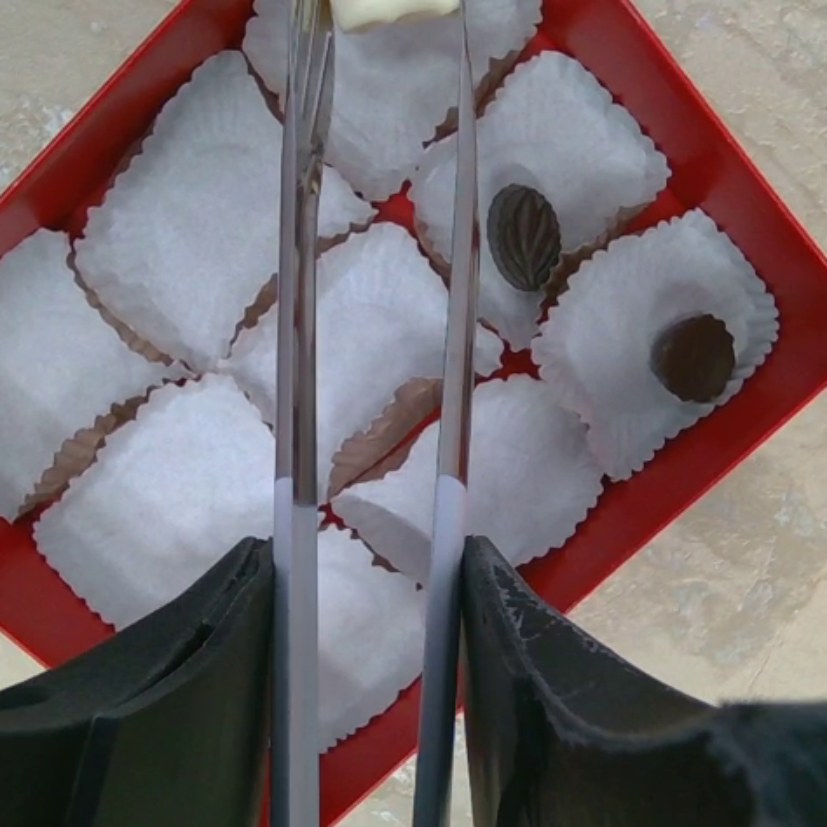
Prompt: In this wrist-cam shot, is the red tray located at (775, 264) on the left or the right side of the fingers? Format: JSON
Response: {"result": "right"}

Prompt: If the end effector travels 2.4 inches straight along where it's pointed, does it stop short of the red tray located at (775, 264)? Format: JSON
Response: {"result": true}

